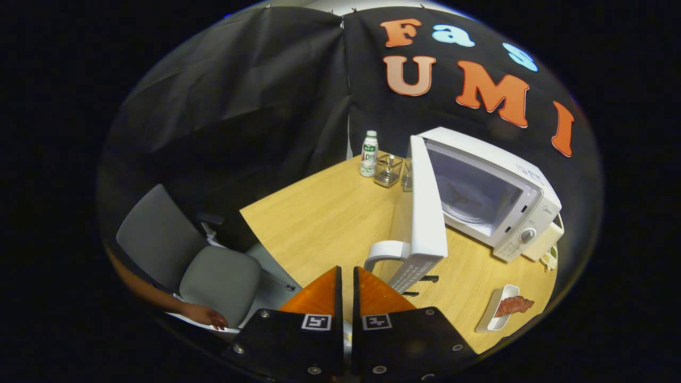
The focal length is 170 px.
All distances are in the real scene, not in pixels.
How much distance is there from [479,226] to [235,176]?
1.042 m

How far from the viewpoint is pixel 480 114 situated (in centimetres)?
51.6

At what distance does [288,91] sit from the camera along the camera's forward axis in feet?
2.272

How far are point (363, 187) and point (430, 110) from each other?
591 mm

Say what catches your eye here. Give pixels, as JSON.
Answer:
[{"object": "meat", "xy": [513, 305]}, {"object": "open microwave door", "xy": [425, 213]}]

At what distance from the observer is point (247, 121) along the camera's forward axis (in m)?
0.648

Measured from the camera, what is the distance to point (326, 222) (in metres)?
0.484

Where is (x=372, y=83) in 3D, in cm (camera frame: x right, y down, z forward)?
(15.8, -77.9, 80.8)

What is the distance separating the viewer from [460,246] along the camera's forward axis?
384 mm

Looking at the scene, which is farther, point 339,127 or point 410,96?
point 339,127

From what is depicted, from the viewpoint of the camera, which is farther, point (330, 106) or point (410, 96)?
point (330, 106)

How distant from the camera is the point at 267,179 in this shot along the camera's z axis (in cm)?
91.4

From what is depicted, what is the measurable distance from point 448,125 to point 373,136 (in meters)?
0.431

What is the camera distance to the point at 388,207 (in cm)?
53.8

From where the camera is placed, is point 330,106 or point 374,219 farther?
point 330,106

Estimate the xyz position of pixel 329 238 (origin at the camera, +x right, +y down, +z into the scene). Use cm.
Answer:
(-4.2, 11.7, 43.6)

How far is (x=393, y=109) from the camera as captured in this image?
0.844 metres

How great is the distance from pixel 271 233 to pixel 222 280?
46.0 centimetres
